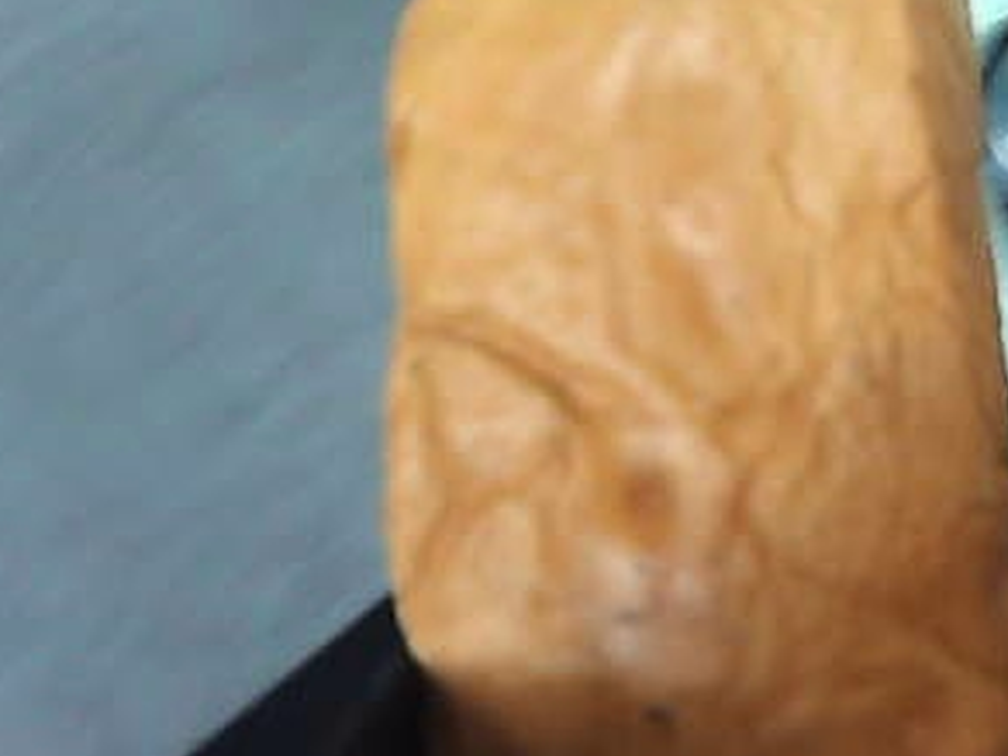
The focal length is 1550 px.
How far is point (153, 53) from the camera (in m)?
0.360
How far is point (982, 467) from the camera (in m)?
0.113
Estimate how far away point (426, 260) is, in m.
0.119
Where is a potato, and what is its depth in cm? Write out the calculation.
Location: (705, 509)
Opposite edges: (389, 454), (1006, 385)
Size in pixels = sqrt((1006 - 389)**2 + (454 - 385)**2) = 621 px
True size ~ 4.6 cm
Distance from the camera = focal length * true size / size in pixels = 1550 * 4.6 / 621 = 11.5 cm
